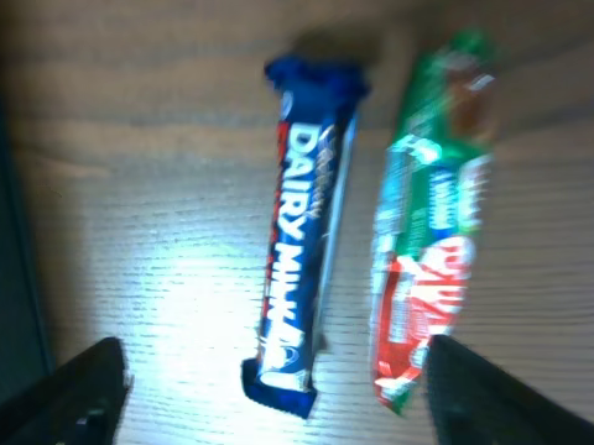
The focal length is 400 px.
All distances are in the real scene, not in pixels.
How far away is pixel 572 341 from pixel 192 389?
0.17 metres

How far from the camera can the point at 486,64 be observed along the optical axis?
15.0 cm

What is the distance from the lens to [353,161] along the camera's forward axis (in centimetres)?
16.5

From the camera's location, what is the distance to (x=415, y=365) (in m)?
0.15

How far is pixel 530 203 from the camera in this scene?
0.528 ft

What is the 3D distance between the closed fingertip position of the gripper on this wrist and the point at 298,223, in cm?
6.0

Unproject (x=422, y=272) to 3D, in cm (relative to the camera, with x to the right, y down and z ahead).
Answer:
(4.4, 1.8, 14.6)

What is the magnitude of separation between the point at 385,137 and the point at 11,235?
0.18 metres

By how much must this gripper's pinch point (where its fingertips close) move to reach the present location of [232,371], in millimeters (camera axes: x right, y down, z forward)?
(-26, 40, 103)

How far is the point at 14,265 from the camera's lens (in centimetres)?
18.5

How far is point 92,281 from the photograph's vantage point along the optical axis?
0.640ft

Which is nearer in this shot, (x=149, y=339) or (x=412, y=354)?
(x=412, y=354)

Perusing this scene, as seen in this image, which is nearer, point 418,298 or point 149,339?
point 418,298

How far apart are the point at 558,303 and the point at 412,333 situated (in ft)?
0.22

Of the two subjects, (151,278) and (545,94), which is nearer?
(545,94)

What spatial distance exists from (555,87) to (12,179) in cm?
23.5

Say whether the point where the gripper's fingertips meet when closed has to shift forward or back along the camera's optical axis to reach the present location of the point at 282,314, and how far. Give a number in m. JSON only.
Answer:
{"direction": "forward", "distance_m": 0.059}

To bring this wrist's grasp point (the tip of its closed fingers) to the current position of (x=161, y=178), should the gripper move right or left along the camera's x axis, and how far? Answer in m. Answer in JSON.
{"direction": "left", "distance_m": 0.054}

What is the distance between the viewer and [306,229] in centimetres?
14.5

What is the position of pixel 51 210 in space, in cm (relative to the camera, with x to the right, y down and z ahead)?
(-12.0, -0.6, 18.8)

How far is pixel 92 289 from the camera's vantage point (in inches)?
7.72

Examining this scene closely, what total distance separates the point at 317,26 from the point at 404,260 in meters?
0.09

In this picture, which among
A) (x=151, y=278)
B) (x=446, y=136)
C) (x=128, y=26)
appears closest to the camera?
(x=446, y=136)

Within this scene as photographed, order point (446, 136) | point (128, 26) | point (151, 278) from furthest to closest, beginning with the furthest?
1. point (151, 278)
2. point (128, 26)
3. point (446, 136)

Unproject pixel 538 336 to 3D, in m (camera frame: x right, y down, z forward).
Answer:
(0.101, 0.048, 0.174)

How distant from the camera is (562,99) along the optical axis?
15.0 centimetres

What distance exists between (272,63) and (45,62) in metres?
0.11
